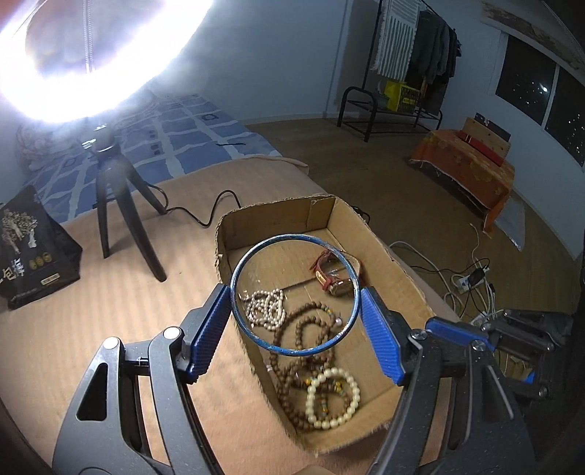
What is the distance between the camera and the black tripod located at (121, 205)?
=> 8.1 inches
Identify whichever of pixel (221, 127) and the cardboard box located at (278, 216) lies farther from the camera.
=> Pixel (221, 127)
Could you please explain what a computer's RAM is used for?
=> RAM temporarily holds the data and programs that the computer is currently using.
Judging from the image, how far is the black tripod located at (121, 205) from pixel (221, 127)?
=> 22.3 inches
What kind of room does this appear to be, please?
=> A bedroom
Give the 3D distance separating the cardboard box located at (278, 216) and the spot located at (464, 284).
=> 31.5 inches
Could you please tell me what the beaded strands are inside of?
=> The beaded strands are inside an open cardboard box.
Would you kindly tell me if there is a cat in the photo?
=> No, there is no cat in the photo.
